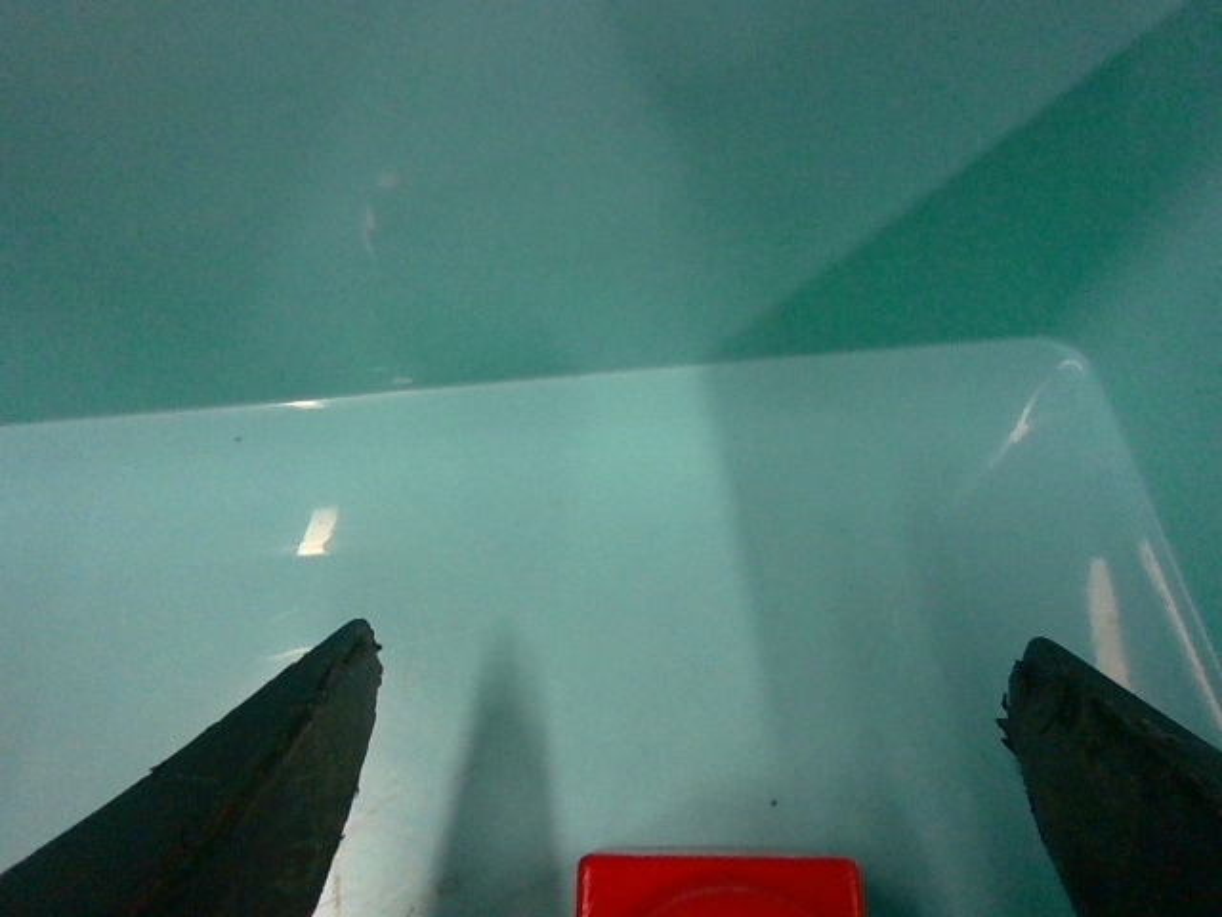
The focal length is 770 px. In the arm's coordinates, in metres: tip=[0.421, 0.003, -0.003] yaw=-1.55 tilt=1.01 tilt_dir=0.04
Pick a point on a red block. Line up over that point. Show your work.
Red block: at (617, 883)
Going straight down, the gripper lands at: (683, 688)
Gap right in the image ~ -0.009 m
Gap up in the image ~ -0.028 m
Image right, in the arm's axes = (cos(yaw), sin(yaw)) = (cos(-1.55), sin(-1.55)) = (0.021, -1.000)
Image up, in the arm's axes = (-sin(yaw), cos(yaw)) = (1.000, 0.021)
Move = gap right * image right + gap up * image up = -0.009 * (0.021, -1.000) + (-0.028) * (1.000, 0.021) = (-0.028, 0.008) m
New position = tip + move = (0.421, 0.003) + (-0.028, 0.008) = (0.393, 0.011) m
Distance to move = sqrt((-0.028)**2 + 0.008**2) = 0.029 m
Lined up already (within 0.02 m)? 0.029 >= 0.02, so no
